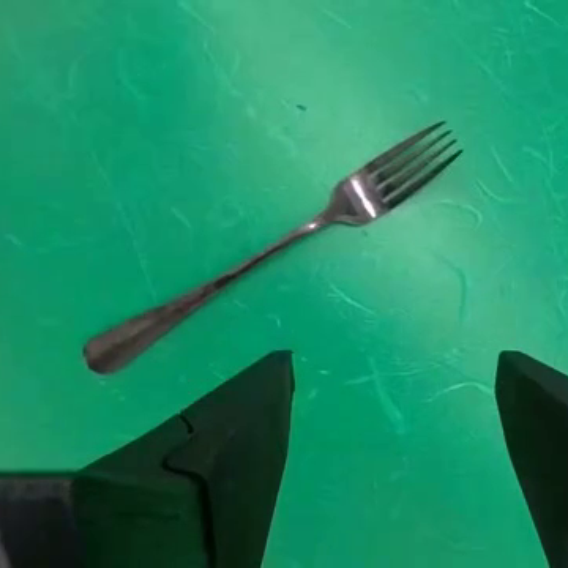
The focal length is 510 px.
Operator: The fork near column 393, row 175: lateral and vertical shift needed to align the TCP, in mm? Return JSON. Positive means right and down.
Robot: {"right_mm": 15, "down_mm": -16}
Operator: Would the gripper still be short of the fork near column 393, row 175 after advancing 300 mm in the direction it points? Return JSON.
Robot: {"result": false}
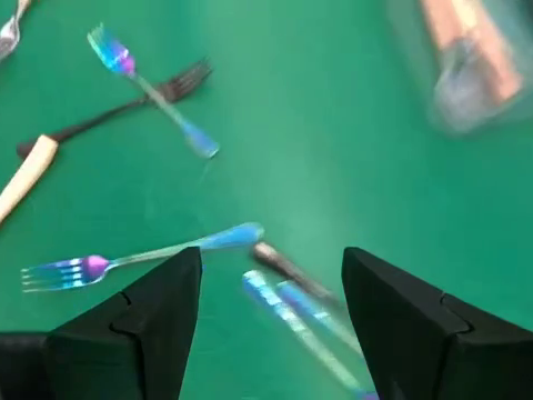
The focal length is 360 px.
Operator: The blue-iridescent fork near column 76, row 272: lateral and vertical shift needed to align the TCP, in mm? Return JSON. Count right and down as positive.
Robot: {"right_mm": -158, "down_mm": 119}
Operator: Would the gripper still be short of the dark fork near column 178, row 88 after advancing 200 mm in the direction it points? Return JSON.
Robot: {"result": true}
